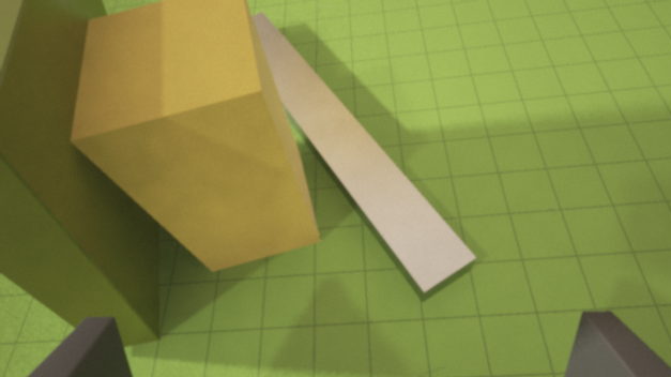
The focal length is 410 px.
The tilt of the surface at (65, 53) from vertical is 15 deg.
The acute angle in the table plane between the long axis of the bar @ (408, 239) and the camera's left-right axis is 59 deg.
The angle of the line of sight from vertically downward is 33 deg.
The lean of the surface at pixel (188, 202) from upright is 0 deg.
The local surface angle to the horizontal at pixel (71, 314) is 90 deg.
